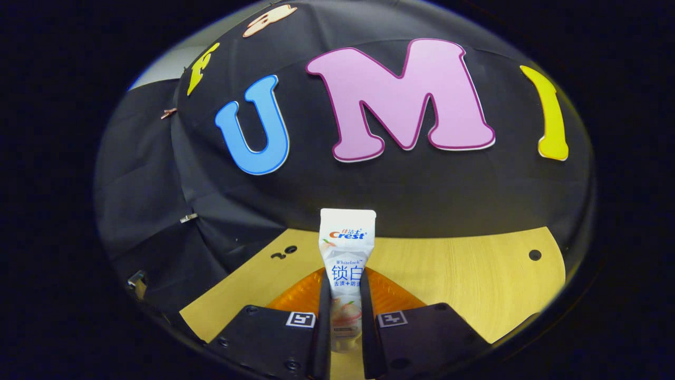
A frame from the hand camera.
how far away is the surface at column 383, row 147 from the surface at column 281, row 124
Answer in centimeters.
25.1
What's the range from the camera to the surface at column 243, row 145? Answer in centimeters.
44.8
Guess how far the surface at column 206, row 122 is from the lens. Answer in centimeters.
45.4
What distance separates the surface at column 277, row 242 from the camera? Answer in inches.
25.7
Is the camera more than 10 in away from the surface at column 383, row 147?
yes
